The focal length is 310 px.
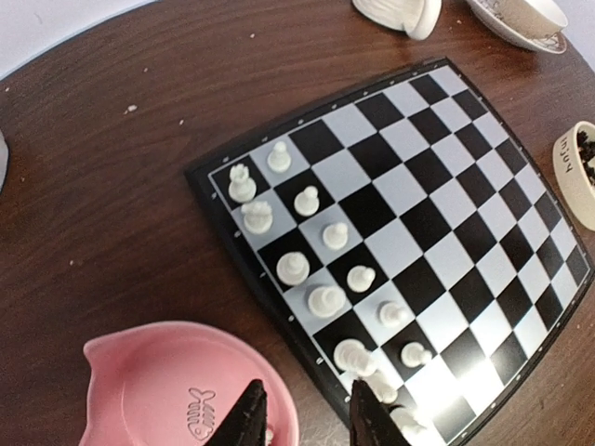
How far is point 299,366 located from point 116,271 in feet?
0.48

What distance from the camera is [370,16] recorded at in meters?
0.29

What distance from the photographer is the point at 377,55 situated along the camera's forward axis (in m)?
0.28

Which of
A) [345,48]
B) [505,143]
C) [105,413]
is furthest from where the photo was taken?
[345,48]

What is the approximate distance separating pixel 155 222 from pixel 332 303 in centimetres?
13.8

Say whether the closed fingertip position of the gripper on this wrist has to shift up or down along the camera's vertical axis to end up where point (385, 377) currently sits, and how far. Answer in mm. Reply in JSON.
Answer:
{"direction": "down", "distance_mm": 39}

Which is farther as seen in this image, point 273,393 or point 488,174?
point 488,174

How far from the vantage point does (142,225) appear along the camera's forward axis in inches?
8.26

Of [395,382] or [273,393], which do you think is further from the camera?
[395,382]

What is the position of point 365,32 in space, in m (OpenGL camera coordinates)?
(0.065, 0.219, -0.291)

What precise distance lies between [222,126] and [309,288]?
0.480ft

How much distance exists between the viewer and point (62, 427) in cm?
15.8

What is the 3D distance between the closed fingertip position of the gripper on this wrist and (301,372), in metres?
0.11

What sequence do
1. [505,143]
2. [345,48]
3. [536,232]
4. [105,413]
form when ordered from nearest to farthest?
[105,413], [536,232], [505,143], [345,48]

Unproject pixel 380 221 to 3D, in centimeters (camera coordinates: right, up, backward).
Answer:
(5.1, 0.7, -21.1)

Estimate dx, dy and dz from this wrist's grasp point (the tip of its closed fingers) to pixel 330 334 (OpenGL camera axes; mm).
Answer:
(14, -11, -94)

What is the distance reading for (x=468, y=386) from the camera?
0.18m

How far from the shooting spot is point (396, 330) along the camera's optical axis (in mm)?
192

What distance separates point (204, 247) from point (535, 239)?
0.891 ft

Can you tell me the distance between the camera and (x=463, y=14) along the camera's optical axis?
335 mm

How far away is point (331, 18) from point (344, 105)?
148 millimetres

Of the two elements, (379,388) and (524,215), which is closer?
(379,388)

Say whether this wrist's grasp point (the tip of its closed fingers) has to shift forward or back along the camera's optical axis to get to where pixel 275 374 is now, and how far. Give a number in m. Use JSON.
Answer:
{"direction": "forward", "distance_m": 0.063}

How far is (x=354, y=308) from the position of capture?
193 millimetres

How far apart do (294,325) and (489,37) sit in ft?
1.45

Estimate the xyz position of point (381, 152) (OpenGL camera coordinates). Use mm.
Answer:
(57, 60, -227)

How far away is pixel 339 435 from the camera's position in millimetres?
183
